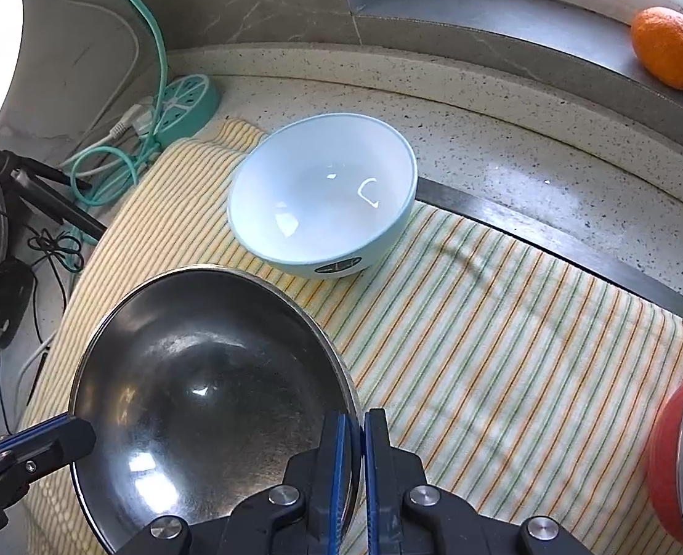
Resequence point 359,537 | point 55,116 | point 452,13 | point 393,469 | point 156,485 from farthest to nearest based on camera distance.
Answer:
point 55,116 > point 452,13 > point 359,537 > point 156,485 > point 393,469

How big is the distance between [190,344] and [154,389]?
31 mm

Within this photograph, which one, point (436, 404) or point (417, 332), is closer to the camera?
point (436, 404)

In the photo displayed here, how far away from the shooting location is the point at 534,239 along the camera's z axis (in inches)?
9.84

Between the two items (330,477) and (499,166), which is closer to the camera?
(330,477)

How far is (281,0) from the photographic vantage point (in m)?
0.312

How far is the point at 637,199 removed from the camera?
243 mm

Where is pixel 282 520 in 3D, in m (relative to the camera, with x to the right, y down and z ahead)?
(-0.013, 0.050, 0.067)

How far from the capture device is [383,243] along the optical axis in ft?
0.635

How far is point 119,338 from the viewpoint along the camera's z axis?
162 mm

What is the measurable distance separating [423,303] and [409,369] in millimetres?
41

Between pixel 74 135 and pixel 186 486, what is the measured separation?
1.678 feet

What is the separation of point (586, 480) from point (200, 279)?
0.222 m

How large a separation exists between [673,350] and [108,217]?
21.88 inches

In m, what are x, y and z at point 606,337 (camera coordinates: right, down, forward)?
(0.157, 0.031, 0.184)

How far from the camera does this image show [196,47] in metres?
0.439

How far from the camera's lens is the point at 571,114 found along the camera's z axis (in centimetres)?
24.9

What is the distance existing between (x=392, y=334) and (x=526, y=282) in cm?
8.8

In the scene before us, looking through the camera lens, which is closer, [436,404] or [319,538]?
[319,538]

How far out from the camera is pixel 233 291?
0.157 metres

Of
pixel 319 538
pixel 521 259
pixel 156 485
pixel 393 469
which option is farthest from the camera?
pixel 521 259

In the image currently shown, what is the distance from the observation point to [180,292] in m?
0.164

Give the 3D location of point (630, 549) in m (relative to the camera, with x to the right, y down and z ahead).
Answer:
(0.164, 0.147, 0.125)
